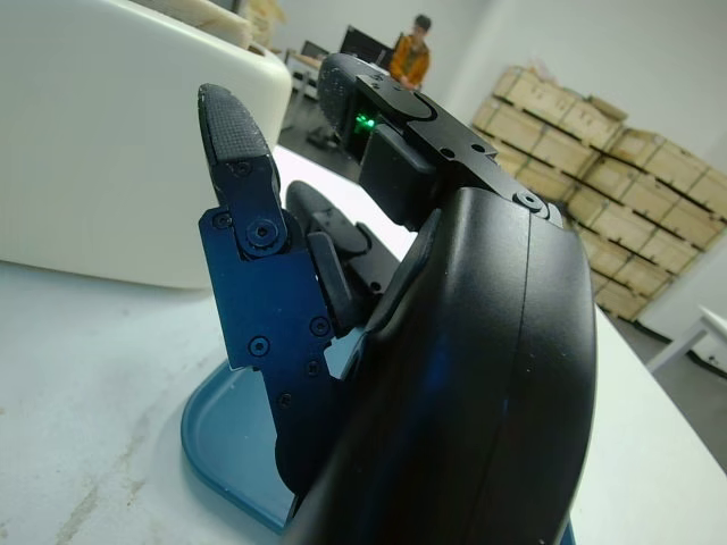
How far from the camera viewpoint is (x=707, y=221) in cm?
243.3

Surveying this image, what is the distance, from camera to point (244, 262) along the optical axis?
0.240ft

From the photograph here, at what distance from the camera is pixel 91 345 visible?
18.7 cm

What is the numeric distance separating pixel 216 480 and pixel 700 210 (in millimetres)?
3491

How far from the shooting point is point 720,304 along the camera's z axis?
2.59m

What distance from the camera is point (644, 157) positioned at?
2.40 m

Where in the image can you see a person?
(411,55)

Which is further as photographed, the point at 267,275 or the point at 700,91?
the point at 700,91

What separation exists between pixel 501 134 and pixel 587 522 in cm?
295.6

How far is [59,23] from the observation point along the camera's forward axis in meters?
0.14

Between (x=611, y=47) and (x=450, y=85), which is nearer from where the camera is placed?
(x=611, y=47)

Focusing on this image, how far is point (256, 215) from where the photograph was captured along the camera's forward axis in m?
0.07

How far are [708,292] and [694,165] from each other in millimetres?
1025

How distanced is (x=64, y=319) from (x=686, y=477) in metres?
0.56

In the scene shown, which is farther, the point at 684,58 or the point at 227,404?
the point at 684,58

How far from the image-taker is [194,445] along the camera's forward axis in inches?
6.47

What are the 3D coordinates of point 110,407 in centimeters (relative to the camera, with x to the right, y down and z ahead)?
(-11.8, 6.9, 16.6)

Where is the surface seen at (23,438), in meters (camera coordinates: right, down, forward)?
(-0.140, 0.073, 0.140)
